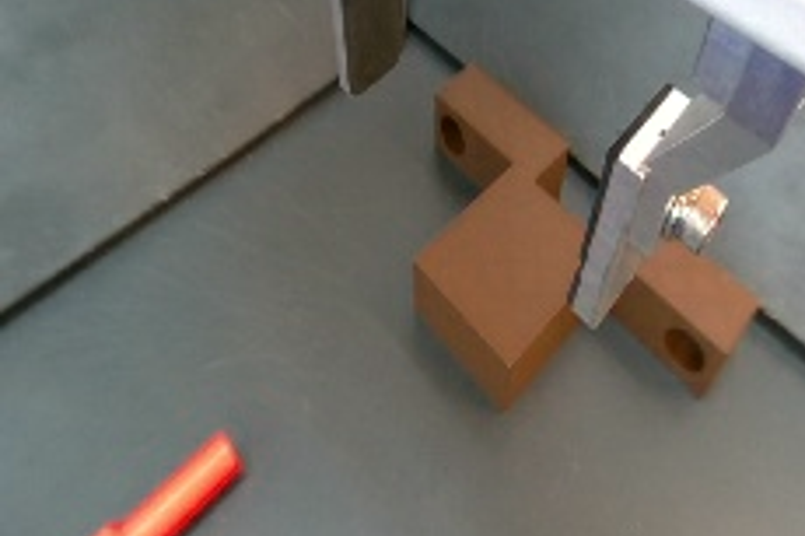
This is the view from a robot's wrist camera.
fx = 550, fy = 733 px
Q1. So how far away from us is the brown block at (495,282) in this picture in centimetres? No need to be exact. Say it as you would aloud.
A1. twenty-five centimetres

